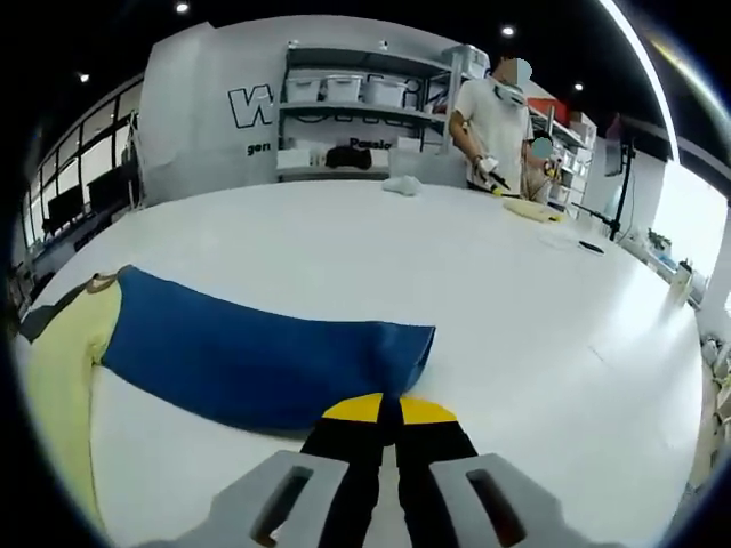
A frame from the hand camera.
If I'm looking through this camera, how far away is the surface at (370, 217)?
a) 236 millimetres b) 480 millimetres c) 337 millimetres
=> b
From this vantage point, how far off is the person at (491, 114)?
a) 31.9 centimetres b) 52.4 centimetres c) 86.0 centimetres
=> c
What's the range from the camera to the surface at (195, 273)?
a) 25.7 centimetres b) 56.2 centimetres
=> a
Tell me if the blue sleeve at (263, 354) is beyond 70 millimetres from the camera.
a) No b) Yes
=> b
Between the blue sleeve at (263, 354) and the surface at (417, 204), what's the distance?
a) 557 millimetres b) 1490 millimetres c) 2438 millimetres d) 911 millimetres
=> a
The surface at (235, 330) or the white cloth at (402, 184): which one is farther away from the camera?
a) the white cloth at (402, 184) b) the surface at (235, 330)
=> a
